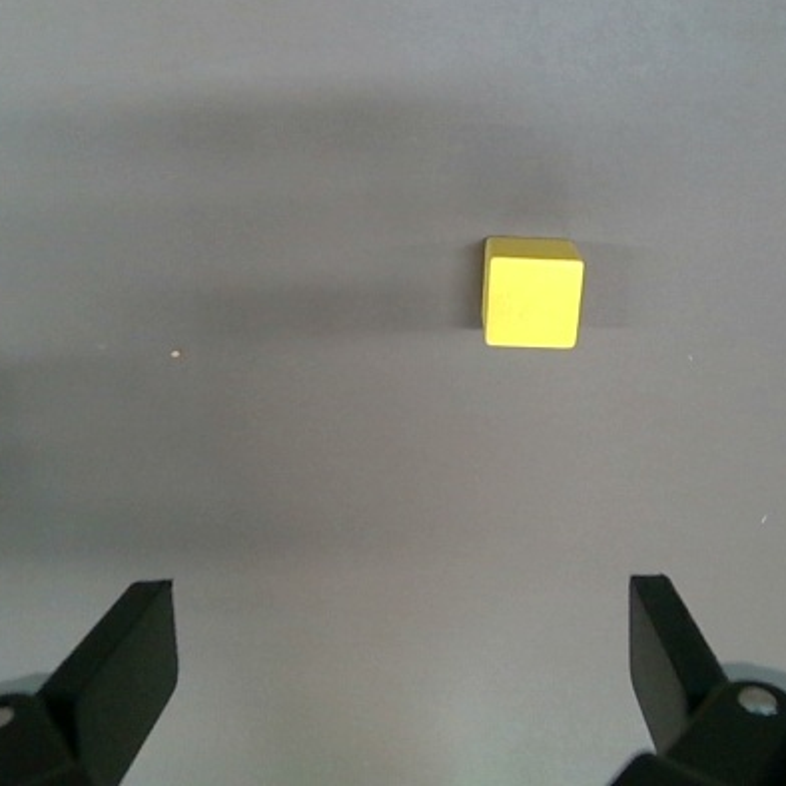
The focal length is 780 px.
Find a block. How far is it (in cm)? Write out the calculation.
Pixel: (533, 292)
Edges: (532, 238), (532, 348)
Size in pixels = 348 − 238 = 110 px
Physical size ≈ 6.2 cm
Depth = focal length × physical size ÷ size in pixels = 780 × 6.2 ÷ 110 = 44.0 cm
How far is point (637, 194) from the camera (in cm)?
44.2
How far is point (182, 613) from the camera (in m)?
0.536
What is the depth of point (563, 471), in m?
0.500
